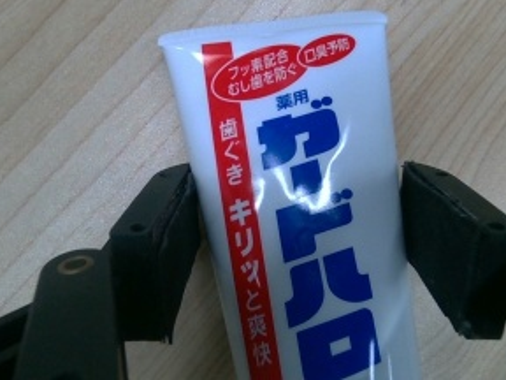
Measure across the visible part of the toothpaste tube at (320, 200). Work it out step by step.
Real size ≈ 4.2 cm
Opposite edges: (203, 212), (397, 193)
Size in the image = √((397 - 203)² + (212 - 193)²) = 195 px
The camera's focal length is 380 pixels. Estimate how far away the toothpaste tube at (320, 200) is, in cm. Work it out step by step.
Depth = focal length × real size / size in the image = 380 × 4.2 / 195 = 8.2 cm
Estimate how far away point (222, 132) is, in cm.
9.1
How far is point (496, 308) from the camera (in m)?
0.071
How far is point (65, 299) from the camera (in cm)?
5.8
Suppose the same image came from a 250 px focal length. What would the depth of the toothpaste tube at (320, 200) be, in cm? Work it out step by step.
Depth = focal length × real size / size in the image = 250 × 4.2 / 195 = 5.4 cm
